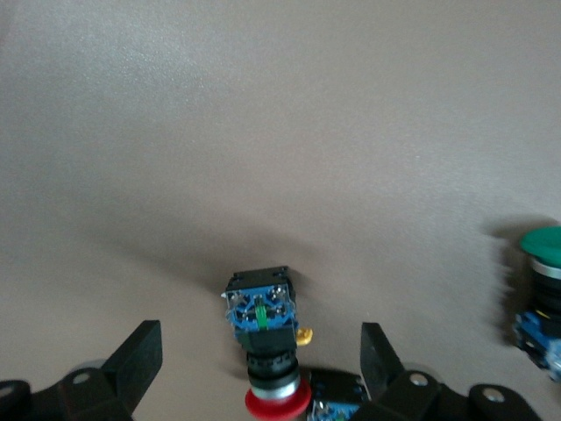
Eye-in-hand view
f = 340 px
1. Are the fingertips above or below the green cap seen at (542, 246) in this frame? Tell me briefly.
In the frame, the fingertips are below the green cap seen at (542, 246).
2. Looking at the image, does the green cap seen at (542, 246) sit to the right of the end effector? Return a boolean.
true
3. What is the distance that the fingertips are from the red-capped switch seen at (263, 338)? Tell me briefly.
17 mm, roughly.
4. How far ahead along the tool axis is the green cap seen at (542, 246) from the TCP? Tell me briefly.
Close to 15 mm.
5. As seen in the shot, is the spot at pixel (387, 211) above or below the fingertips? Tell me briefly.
In the shot, the spot at pixel (387, 211) is above the fingertips.
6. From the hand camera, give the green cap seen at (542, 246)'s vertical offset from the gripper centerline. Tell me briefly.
About 44 mm up.
